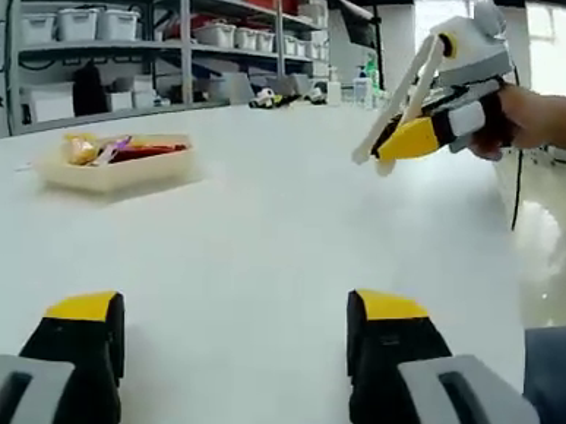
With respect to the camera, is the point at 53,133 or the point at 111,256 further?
the point at 53,133

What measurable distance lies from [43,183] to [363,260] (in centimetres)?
37.7

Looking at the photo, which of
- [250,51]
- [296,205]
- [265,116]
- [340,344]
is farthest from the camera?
[250,51]

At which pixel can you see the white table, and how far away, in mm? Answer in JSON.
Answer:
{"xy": [243, 233], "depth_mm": 225}

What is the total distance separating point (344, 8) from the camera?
1801mm

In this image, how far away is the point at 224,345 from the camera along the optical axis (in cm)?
12.3

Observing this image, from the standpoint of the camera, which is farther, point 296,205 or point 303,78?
point 303,78

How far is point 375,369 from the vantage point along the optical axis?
0.076 m

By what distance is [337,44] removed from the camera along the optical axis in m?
4.801

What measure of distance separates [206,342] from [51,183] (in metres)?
0.325

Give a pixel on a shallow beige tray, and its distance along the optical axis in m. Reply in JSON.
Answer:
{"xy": [119, 167], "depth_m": 0.263}

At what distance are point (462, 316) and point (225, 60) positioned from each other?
3.827m

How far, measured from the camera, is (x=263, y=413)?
9.3 cm

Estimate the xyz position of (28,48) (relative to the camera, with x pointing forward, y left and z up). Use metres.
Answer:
(1.261, 1.613, 0.991)

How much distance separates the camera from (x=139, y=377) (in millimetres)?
100

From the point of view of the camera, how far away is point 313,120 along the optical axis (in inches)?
35.38

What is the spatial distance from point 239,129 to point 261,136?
140 millimetres

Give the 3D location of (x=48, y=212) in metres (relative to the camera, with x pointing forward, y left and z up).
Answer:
(0.229, 0.216, -0.010)

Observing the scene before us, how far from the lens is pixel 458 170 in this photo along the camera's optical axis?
0.387 metres
